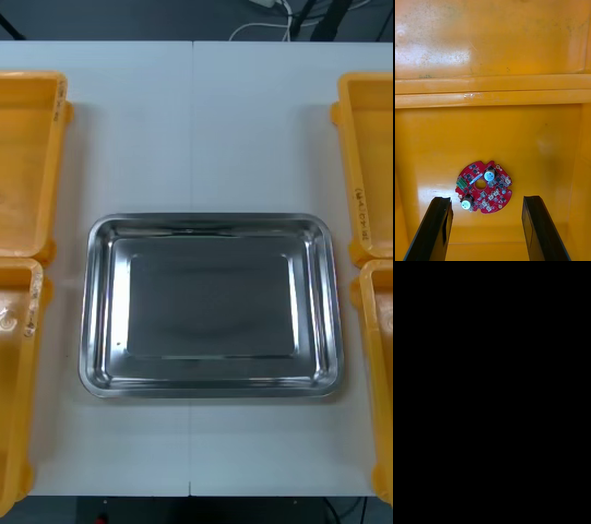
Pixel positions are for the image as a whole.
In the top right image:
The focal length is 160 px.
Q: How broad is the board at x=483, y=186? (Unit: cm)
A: roughly 9.1cm
